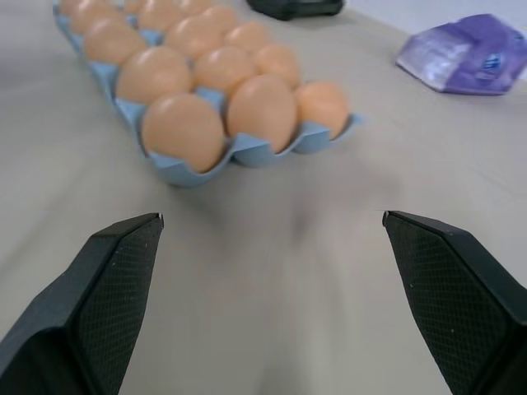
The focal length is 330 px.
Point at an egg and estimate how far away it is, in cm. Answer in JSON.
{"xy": [156, 72], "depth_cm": 18.2}
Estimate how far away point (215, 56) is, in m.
0.196
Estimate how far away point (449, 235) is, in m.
0.073
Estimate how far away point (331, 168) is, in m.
0.226
